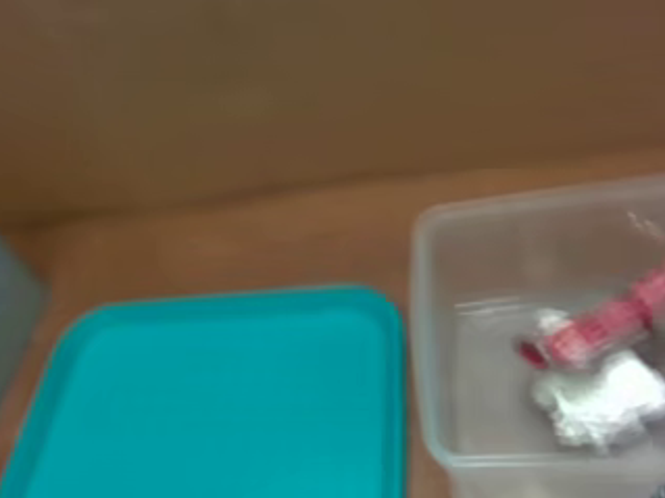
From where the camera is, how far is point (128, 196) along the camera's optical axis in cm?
70.0

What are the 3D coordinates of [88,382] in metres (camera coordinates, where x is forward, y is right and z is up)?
(0.567, -0.208, -0.114)

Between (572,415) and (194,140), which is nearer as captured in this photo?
(572,415)

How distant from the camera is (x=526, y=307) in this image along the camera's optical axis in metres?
0.52

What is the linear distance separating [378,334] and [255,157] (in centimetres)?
22.4

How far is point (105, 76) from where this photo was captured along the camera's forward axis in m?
0.59

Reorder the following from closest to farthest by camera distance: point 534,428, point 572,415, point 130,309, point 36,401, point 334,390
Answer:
1. point 572,415
2. point 534,428
3. point 334,390
4. point 36,401
5. point 130,309

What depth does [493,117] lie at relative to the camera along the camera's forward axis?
0.61m

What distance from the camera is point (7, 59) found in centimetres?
58.1

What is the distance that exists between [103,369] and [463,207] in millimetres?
334

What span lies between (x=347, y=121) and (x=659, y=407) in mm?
350

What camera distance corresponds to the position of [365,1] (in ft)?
1.74

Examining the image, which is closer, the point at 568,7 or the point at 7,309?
the point at 568,7

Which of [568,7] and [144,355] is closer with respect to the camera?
[568,7]

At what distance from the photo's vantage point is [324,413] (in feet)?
1.63

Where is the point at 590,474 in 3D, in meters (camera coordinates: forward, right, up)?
(0.342, 0.131, -0.115)

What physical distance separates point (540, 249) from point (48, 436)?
410 millimetres

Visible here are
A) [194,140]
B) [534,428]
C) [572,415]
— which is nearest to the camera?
[572,415]

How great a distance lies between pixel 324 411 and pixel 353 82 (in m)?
0.28

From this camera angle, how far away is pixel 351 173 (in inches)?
26.10

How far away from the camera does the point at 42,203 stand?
71.2cm

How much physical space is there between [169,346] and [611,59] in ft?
1.44

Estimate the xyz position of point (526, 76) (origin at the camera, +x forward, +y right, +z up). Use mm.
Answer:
(576, 162, 144)
